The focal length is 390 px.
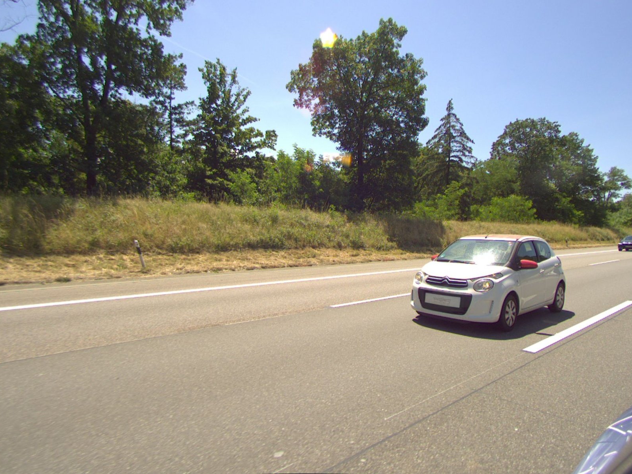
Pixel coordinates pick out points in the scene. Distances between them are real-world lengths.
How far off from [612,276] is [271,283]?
11.6 meters

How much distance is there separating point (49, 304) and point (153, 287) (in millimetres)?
2741

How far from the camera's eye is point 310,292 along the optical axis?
31.2 ft

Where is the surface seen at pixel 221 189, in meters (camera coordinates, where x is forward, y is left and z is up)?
(28.56, 6.96, 3.33)

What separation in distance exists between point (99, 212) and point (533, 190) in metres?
63.6

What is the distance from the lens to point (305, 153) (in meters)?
27.7

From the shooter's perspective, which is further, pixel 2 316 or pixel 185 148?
pixel 185 148

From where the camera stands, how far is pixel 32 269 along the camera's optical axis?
11680mm

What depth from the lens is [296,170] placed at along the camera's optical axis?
87.5ft

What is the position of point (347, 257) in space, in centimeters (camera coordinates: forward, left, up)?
(1985, -157, -98)

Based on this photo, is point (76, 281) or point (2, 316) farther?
point (76, 281)

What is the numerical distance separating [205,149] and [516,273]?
26.8m

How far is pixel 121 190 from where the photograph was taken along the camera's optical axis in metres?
19.9

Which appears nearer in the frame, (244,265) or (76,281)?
(76,281)

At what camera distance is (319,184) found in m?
26.2

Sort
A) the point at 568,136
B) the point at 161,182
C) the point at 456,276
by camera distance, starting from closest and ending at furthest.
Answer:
the point at 456,276
the point at 161,182
the point at 568,136

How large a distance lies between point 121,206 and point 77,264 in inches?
159

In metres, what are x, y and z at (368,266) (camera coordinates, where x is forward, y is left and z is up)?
(17.26, -2.29, -1.23)

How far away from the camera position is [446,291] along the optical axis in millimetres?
6532

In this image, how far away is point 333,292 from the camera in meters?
9.51

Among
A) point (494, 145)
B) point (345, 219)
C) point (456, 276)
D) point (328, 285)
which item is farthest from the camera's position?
point (494, 145)

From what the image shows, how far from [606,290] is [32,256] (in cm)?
1660

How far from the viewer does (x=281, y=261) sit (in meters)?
16.8
